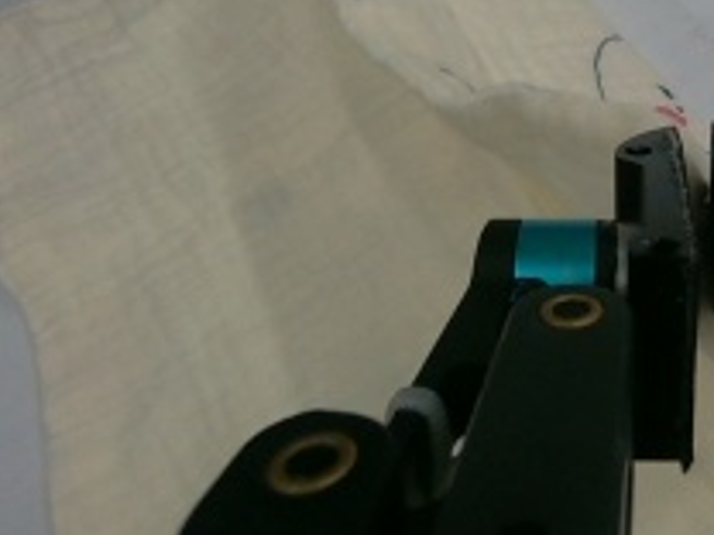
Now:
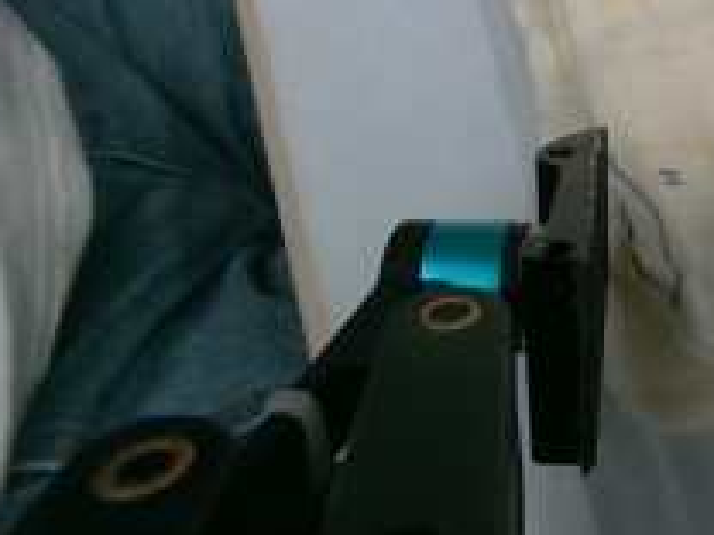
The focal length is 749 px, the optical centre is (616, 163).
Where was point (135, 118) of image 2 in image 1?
out of view
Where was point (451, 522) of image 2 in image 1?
on the gripper
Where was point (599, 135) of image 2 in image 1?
on the gripper
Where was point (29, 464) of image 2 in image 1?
out of view
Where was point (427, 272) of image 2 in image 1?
on the gripper
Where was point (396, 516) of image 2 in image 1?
on the gripper
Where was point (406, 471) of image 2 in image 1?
on the gripper
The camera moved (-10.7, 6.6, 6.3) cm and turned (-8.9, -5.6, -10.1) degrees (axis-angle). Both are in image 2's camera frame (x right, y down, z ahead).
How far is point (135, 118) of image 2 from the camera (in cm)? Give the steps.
Match in image 1: out of view, so can't triangulate
Estimated depth ≈ 25.8 cm
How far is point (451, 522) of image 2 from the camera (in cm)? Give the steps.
Match in image 1: it moves with the camera, so can't triangulate
Estimated depth ≈ 4.8 cm
